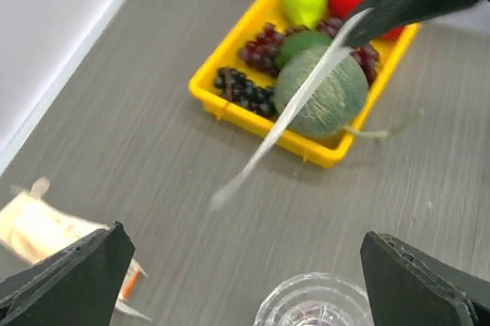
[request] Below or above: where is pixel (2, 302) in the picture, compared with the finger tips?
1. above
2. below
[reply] 2. below
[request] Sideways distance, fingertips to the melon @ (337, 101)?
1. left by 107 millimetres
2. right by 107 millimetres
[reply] 2. right by 107 millimetres
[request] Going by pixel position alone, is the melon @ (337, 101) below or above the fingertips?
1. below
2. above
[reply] 2. above
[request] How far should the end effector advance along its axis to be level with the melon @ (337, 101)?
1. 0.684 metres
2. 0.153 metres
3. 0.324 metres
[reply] 3. 0.324 metres
